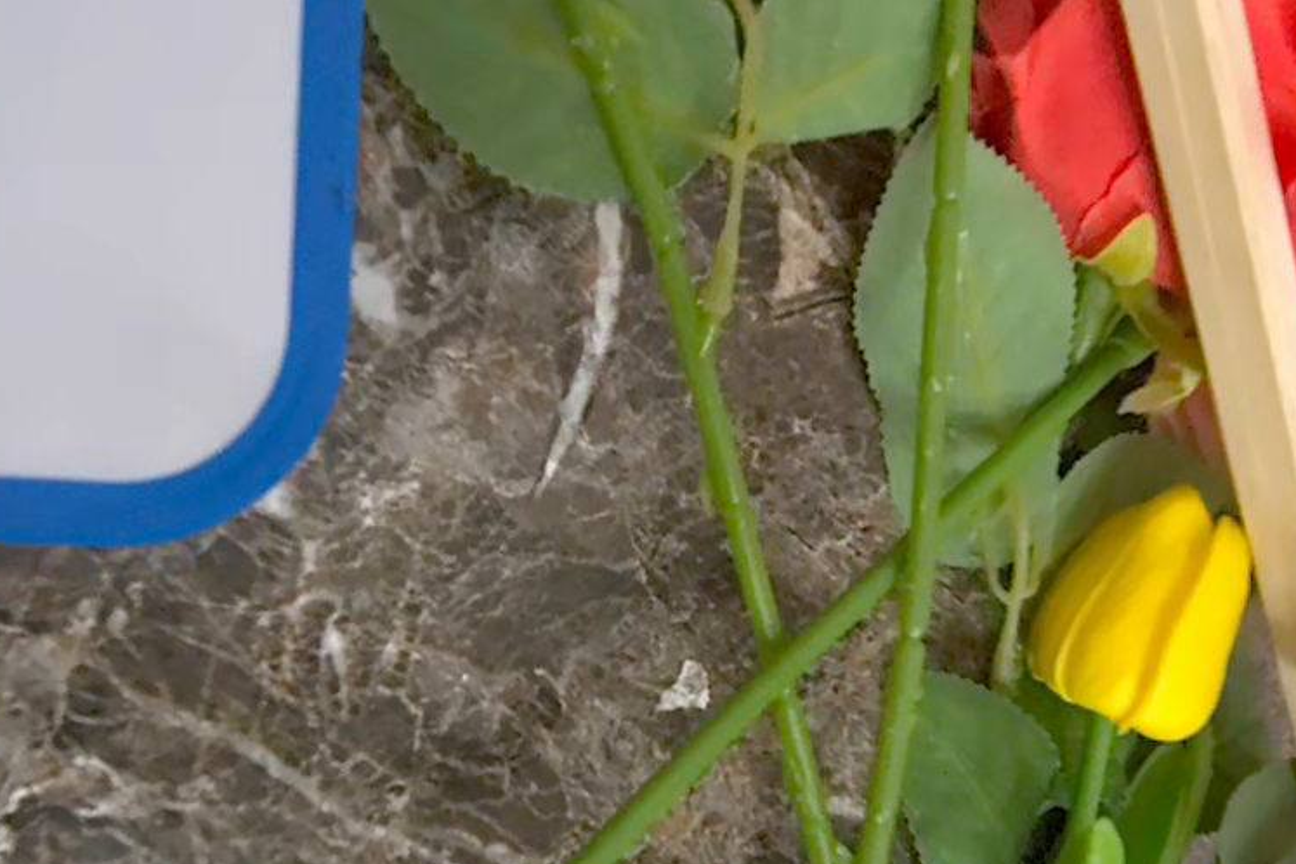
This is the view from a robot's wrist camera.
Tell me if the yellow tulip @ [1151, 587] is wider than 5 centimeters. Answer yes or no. No.
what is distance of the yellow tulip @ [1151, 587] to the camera 21.5 centimeters.
